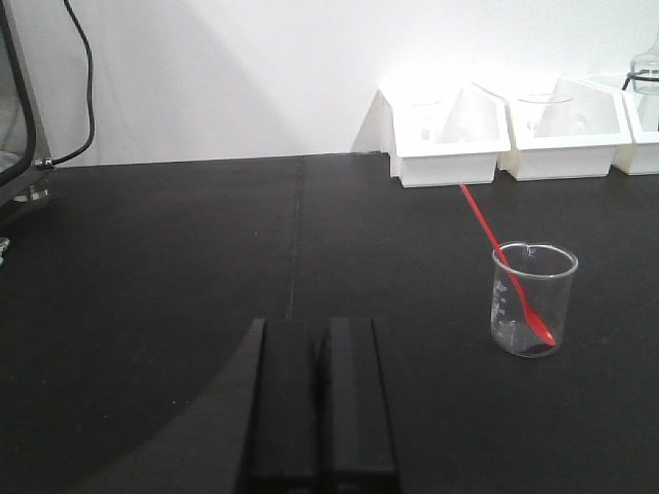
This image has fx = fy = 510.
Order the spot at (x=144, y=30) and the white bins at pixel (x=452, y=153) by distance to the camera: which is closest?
The white bins at pixel (x=452, y=153)
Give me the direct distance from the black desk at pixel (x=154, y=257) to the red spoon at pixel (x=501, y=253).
~36.6 cm
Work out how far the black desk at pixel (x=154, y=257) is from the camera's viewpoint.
~56.5 cm
